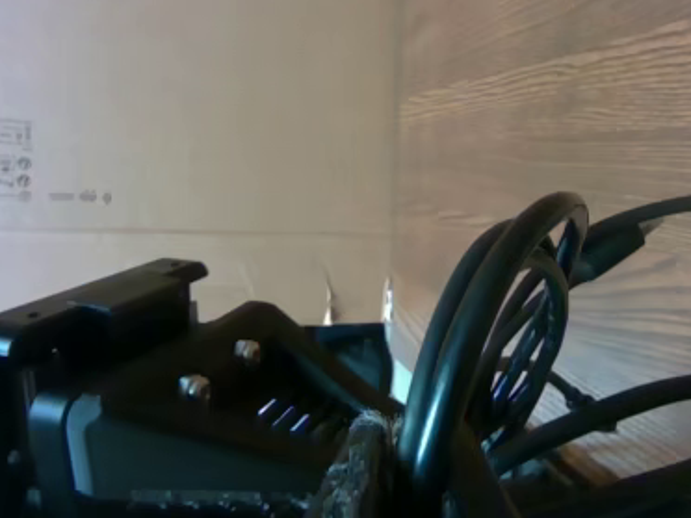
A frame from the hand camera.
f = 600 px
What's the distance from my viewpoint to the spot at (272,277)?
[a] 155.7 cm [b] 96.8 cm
[b]

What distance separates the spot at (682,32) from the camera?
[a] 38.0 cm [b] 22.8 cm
[a]

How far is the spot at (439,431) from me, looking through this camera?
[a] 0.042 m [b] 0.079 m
[b]

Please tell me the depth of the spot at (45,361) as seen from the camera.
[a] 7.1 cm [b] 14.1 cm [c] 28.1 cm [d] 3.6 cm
[b]

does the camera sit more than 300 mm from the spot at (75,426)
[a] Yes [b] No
[b]

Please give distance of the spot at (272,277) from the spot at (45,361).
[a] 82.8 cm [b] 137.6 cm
[a]

